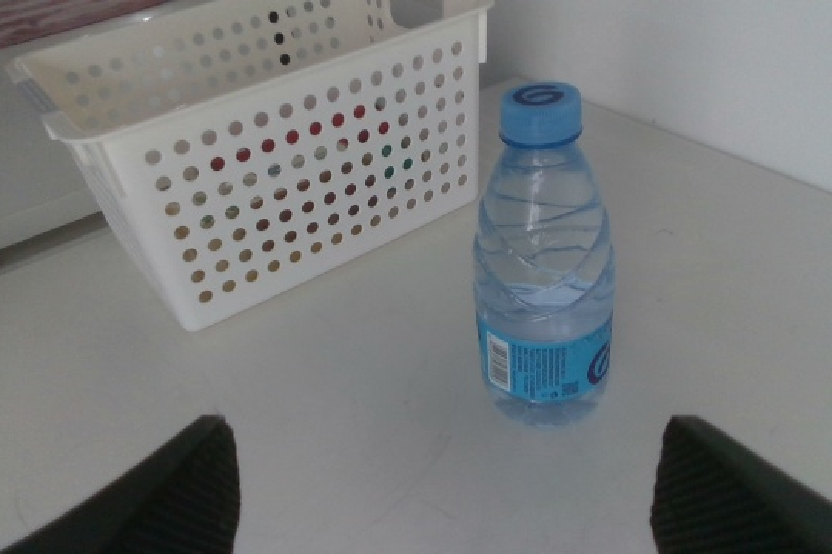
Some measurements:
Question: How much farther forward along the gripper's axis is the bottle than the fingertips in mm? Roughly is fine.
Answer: 164mm.

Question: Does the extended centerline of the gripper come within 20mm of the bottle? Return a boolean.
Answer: False

